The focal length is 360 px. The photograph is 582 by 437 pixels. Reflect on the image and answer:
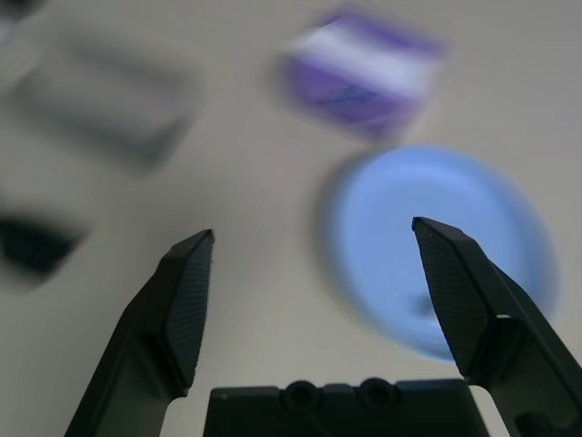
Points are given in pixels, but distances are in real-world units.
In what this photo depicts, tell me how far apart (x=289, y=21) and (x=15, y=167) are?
33.8cm

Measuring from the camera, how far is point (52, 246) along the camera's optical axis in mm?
300

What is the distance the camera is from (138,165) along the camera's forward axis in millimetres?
339

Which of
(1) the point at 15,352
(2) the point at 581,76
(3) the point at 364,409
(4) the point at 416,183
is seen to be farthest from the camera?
(2) the point at 581,76

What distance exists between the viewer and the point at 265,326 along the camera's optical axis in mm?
304

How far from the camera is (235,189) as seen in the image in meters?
0.345

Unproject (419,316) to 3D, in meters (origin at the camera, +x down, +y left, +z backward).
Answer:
(0.084, -0.114, -0.304)

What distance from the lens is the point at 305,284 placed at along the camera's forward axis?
1.058 ft

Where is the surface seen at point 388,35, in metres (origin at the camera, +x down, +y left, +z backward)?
(-0.174, -0.097, -0.335)

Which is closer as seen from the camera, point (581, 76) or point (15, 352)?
point (15, 352)

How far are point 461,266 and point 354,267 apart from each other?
227 mm

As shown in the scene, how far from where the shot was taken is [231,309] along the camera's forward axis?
0.305 m

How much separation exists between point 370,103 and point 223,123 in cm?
14.9

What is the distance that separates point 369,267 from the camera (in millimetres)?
319

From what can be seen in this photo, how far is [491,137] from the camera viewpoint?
15.18 inches

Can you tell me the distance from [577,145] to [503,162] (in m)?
0.100

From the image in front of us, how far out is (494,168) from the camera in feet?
1.209

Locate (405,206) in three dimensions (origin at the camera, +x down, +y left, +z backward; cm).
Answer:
(-1.2, -11.4, -34.3)

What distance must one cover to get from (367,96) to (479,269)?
27.7 cm

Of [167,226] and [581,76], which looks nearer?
[167,226]

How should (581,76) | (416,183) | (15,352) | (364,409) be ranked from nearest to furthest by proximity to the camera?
(364,409)
(15,352)
(416,183)
(581,76)

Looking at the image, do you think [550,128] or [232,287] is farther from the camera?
[550,128]

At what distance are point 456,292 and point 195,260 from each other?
0.074 meters
